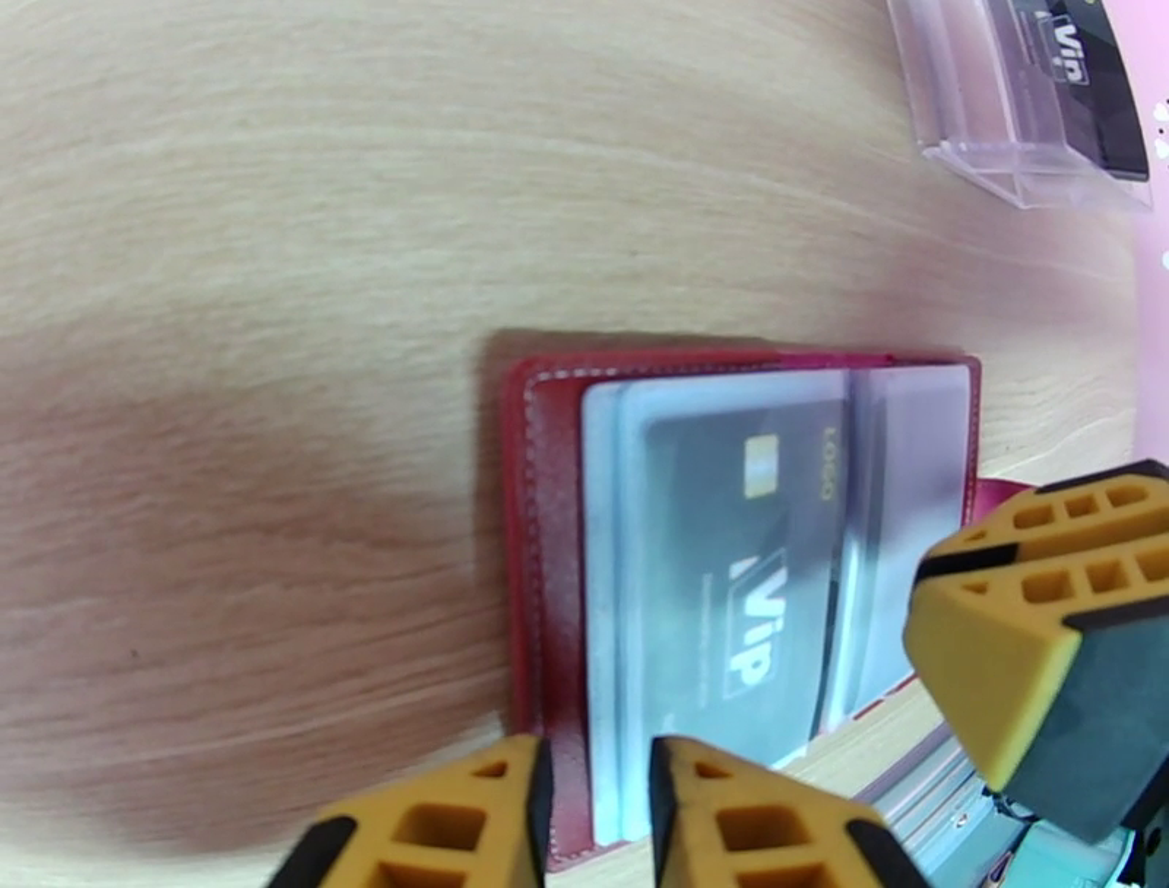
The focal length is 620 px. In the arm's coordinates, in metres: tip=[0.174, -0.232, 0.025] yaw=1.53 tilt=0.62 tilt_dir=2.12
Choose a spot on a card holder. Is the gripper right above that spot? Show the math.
Card holder: at (545, 386)
Where the gripper would land: (565, 724)
Offset right in the image ≈ -0.002 m
Offset up in the image ≈ 0.058 m
Image right, in the arm's axes = (cos(yaw), sin(yaw)) = (cos(1.53), sin(1.53)) = (0.041, 0.999)
Image up, in the arm's axes = (-sin(yaw), cos(yaw)) = (-0.999, 0.041)
Move = offset right × image right + offset up × image up = -0.002 × (0.041, 0.999) + 0.058 × (-0.999, 0.041) = (-0.058, 0.000) m
Goal = tip + move = (0.174, -0.232) + (-0.058, 0.000) = (0.116, -0.232) m
Distance to move = √((-0.058)² + 0.000²) = 0.058 m
Lined up (within 0.02 m)? 0.058 ≥ 0.02, so no
